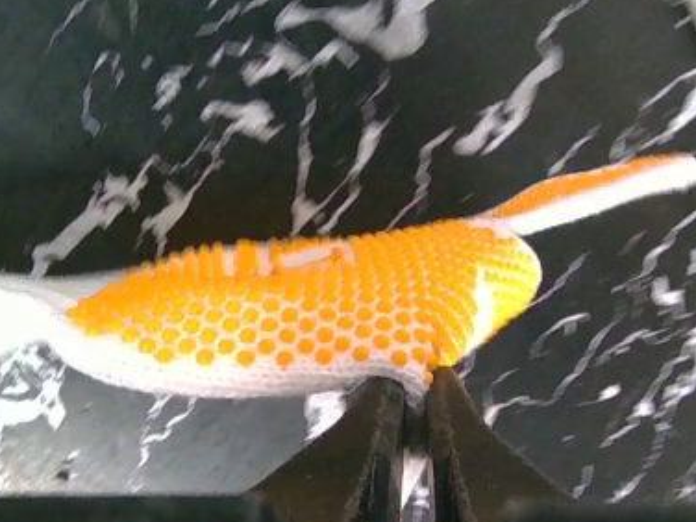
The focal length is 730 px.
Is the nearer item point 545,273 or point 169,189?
point 169,189

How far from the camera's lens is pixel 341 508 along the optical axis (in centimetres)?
7.5

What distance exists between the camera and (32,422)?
231 millimetres

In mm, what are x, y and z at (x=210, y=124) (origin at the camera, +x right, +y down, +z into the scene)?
(-42, -42, 234)

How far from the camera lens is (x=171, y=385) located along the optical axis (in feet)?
0.49

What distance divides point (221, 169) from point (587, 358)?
162mm

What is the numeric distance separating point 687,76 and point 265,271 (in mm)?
210

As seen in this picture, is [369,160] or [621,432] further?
[621,432]

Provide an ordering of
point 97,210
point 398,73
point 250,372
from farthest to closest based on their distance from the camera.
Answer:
point 398,73 > point 97,210 > point 250,372

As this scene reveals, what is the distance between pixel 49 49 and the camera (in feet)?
0.71

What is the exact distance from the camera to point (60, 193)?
0.735 feet

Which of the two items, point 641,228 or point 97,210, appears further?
point 641,228

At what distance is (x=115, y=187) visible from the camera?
0.23 meters

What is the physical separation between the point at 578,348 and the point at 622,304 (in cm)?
2.7

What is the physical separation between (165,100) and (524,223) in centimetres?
11.5

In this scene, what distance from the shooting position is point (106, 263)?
0.756 ft

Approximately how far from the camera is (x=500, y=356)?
276 millimetres

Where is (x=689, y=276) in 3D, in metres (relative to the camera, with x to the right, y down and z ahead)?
(0.146, 0.007, 0.297)

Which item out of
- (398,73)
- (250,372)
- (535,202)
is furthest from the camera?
(398,73)

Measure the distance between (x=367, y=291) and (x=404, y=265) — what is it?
0.49 inches

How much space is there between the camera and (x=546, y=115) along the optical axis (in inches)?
10.52

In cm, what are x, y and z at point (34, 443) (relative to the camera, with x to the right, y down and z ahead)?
(-9.7, 5.7, 23.1)

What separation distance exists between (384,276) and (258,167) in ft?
0.30
